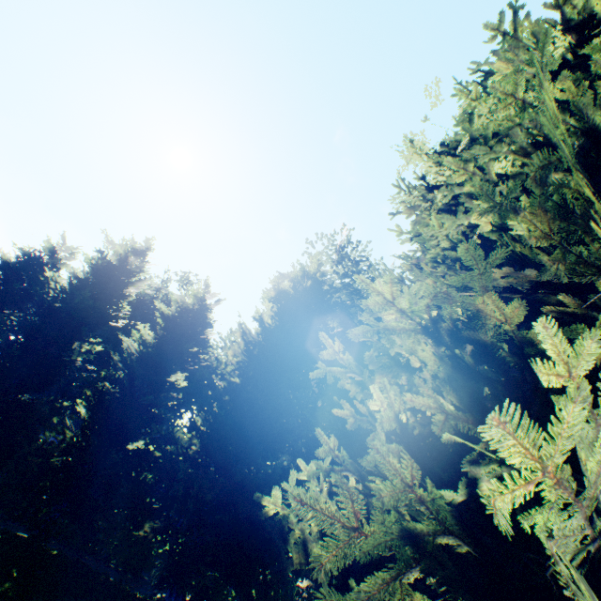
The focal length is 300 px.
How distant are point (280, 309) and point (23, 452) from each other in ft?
36.1

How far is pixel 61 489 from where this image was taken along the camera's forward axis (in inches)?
430

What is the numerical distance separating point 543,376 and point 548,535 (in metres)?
3.08

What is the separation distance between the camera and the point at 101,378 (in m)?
13.0

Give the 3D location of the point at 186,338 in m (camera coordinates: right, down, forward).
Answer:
(-5.78, 1.93, 15.22)

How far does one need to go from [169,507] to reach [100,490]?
289cm

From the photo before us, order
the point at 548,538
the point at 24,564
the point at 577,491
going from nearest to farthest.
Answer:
1. the point at 548,538
2. the point at 577,491
3. the point at 24,564

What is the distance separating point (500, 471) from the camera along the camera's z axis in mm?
3355

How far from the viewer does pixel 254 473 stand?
430 inches

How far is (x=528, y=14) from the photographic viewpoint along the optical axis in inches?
355

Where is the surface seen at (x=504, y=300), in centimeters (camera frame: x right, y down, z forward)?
(442, -1, 650)

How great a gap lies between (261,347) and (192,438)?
15.2ft

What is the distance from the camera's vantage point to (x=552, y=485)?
4.91 feet

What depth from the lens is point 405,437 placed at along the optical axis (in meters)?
4.90

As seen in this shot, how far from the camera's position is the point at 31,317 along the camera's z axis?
14.2m

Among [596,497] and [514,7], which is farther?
[514,7]

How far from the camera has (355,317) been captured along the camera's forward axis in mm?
23531

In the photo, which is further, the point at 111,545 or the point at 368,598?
the point at 111,545

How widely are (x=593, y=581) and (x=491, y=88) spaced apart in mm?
8275

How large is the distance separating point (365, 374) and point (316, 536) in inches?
142

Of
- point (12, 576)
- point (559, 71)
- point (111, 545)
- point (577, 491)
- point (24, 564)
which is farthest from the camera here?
point (111, 545)

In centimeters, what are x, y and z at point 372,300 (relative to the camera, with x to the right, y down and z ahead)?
(113, 1, 474)

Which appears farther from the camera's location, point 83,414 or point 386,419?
point 83,414
